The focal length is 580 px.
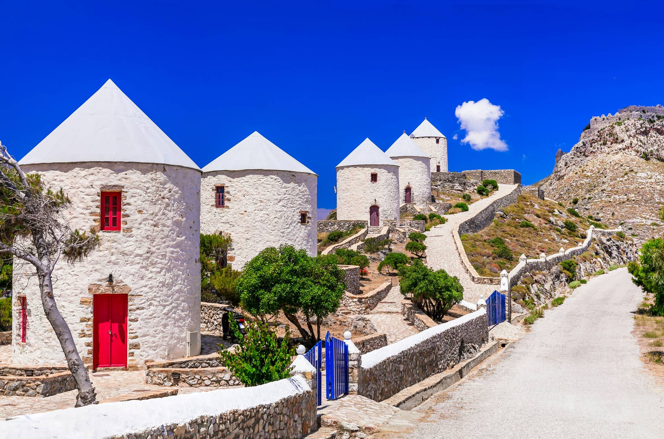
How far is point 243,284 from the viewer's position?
16.4m

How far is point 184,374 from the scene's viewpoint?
12.5 metres

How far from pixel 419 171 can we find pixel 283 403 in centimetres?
4090

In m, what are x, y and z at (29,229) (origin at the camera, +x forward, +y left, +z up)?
(10.45, 5.43, -0.18)

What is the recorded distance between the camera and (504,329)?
2316cm

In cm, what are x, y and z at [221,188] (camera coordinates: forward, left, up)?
(2378, 451, 127)

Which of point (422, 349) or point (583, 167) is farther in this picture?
point (583, 167)

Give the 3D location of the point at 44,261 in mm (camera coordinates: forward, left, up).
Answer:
(10461, 5161, -745)

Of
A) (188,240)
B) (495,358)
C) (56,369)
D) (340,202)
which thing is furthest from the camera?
(340,202)

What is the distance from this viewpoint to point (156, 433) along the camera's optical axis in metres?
5.43

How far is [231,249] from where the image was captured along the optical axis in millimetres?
23234

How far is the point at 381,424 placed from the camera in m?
9.24

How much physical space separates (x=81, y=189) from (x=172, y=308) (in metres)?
3.57

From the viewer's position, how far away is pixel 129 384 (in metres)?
12.3

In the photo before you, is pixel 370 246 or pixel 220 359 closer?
pixel 220 359

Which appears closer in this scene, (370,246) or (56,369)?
(56,369)

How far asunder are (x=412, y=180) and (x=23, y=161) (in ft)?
118

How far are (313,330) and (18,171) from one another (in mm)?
11782

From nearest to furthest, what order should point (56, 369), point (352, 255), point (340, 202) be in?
point (56, 369) → point (352, 255) → point (340, 202)

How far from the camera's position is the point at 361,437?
860 cm

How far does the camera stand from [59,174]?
13695 mm

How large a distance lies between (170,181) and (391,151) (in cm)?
3515

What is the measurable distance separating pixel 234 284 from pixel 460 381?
8303 mm
